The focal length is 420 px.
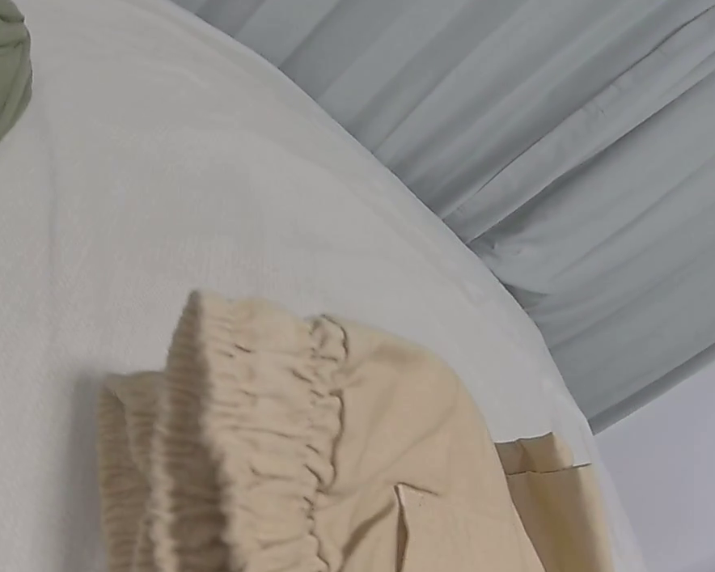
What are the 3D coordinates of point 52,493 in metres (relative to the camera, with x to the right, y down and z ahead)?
(-0.071, 0.045, 0.073)

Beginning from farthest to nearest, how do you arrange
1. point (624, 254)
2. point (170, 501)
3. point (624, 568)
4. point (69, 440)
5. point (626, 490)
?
point (626, 490) > point (624, 254) > point (624, 568) > point (69, 440) > point (170, 501)

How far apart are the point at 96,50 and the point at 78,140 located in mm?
169

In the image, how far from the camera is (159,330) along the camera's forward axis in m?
0.14

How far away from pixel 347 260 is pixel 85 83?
0.720 feet

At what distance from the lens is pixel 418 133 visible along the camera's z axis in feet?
3.94

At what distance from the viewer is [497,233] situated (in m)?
1.41

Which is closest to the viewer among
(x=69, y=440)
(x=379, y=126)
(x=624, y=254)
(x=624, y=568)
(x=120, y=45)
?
(x=69, y=440)

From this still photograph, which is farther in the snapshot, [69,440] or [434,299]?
[434,299]

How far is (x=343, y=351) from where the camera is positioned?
8.9 cm

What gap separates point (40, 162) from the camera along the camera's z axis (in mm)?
155

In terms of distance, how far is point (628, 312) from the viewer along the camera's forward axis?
158.3 centimetres

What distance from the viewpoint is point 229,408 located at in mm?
65

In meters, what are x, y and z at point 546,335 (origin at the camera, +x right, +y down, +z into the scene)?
(0.745, 0.161, 1.640)

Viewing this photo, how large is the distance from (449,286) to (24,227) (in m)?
0.52

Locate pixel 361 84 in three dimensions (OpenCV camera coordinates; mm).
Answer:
(25, -519, 1099)

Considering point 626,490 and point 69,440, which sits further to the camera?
point 626,490

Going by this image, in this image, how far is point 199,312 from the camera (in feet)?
0.24

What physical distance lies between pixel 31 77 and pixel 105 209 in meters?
0.12

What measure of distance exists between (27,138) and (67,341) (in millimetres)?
121

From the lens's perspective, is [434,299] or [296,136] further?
[296,136]

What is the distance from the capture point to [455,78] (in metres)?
1.11

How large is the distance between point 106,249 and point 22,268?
0.121ft
